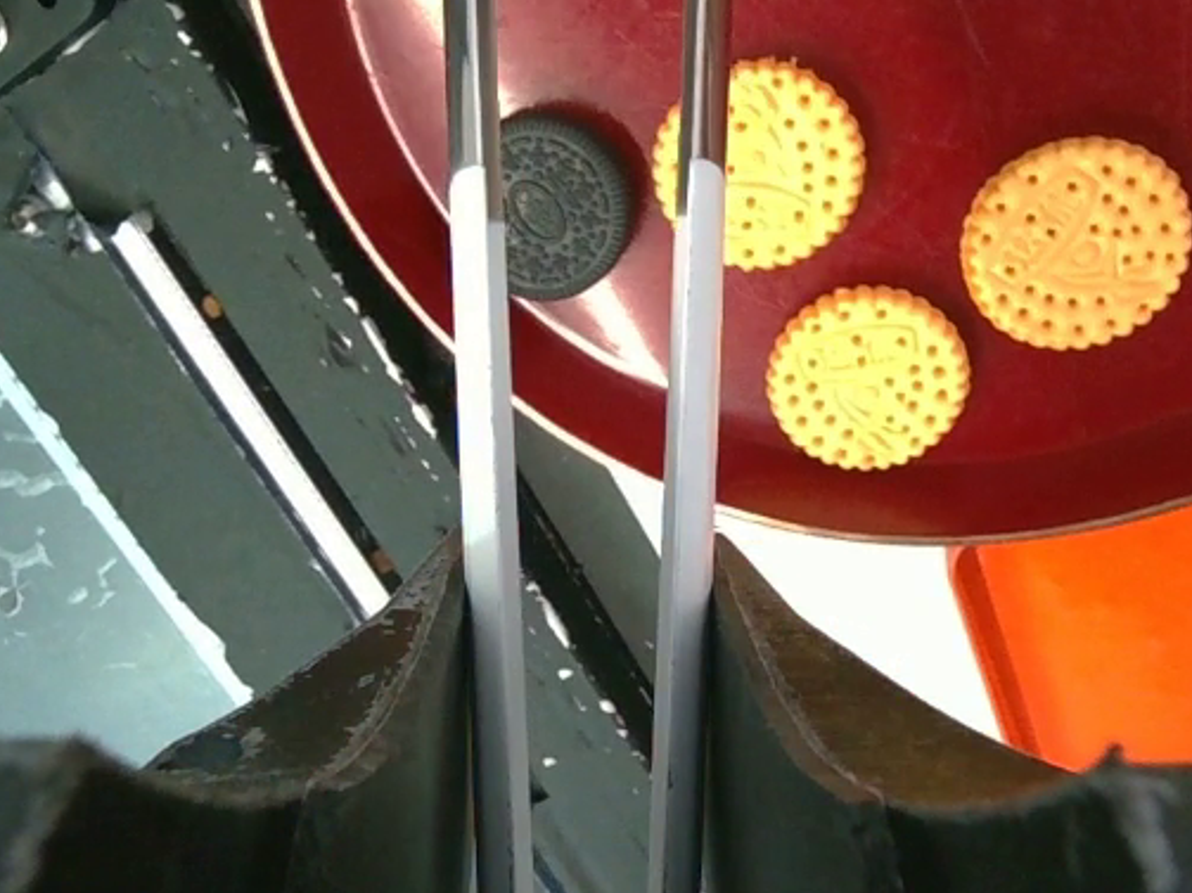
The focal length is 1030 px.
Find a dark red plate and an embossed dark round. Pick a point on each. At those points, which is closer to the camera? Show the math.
Dark red plate: at (1155, 1), depth: about 21.4 cm
Embossed dark round: at (567, 195), depth: about 24.6 cm
Depths: 21.4 < 24.6
Closer to the camera: dark red plate
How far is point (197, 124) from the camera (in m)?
0.27
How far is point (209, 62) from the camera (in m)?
0.27
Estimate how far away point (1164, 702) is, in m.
0.28
